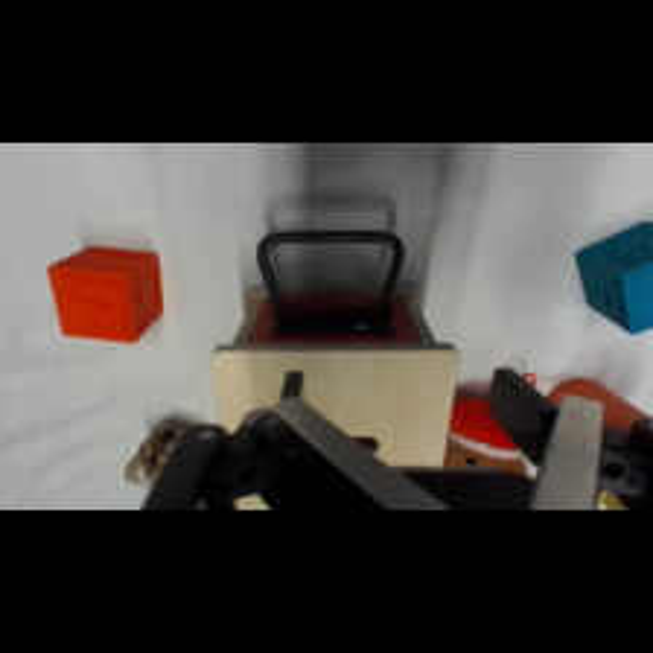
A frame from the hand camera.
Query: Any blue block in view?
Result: yes
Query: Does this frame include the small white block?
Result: no
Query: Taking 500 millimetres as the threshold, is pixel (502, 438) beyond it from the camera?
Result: no
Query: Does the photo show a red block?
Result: yes
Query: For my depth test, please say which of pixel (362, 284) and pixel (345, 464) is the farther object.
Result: Pixel (362, 284) is farther.
